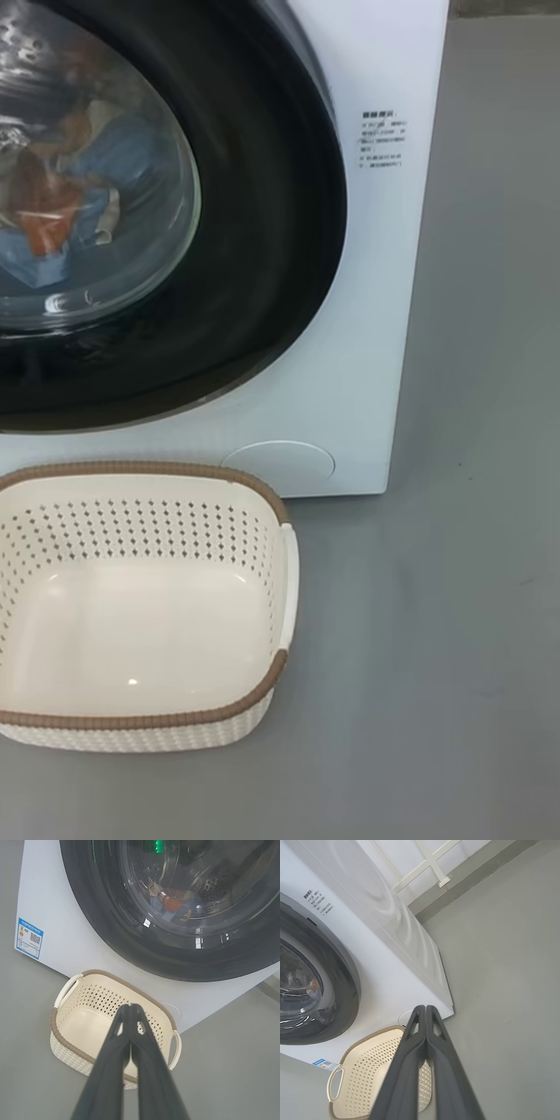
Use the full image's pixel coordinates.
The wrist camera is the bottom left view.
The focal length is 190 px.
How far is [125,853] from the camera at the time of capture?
0.348 metres

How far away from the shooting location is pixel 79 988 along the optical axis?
1.579 ft

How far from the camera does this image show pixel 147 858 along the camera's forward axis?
0.360 metres

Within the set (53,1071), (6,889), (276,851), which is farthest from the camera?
(6,889)

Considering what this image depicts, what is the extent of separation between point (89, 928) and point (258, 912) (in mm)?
346

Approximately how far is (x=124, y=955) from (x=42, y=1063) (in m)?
0.299

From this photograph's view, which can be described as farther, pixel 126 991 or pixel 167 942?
pixel 126 991

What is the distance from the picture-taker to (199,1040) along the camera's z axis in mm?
708

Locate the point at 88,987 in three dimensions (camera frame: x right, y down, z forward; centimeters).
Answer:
(-13.8, 2.2, 51.0)

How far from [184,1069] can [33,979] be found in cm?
52.0

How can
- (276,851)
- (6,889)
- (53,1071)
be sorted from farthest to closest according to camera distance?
(6,889) → (53,1071) → (276,851)

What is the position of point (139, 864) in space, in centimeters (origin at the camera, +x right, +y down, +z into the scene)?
(0.0, -22.6, 36.5)

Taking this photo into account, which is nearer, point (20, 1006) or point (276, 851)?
point (276, 851)

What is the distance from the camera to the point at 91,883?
343mm

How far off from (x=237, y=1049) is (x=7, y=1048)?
0.794 metres

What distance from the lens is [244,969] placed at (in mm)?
392

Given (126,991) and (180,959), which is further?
(126,991)

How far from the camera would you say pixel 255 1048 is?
854 mm

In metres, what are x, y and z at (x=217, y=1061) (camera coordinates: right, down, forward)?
(0.276, 0.291, 0.684)

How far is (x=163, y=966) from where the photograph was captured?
41.8 centimetres

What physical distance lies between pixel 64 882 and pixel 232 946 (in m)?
0.364

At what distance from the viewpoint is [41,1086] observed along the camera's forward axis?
38.5cm

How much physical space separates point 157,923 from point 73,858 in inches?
7.75
